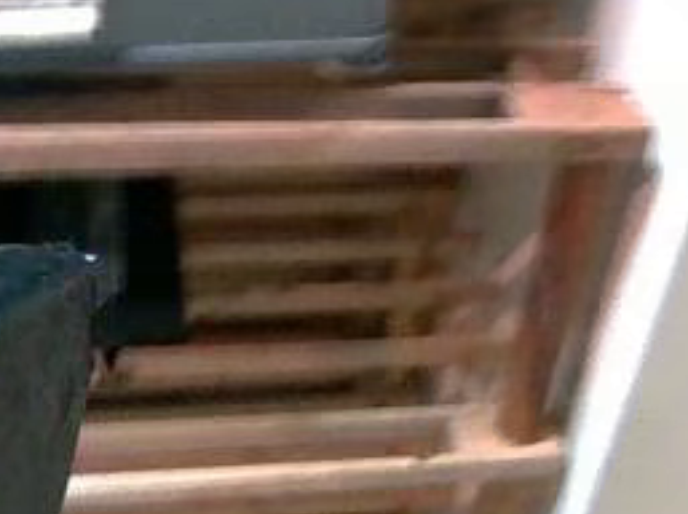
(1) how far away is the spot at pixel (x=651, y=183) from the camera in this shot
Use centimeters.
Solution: Roughly 38.6cm.
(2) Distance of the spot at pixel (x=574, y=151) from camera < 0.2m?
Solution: No.
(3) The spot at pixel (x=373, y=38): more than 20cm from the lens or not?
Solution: Yes.
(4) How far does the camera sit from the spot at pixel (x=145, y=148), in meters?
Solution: Roughly 0.363m.
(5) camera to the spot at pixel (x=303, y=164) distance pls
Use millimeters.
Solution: Roughly 380mm.
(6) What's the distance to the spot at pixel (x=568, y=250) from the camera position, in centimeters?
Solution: Roughly 41.9cm.
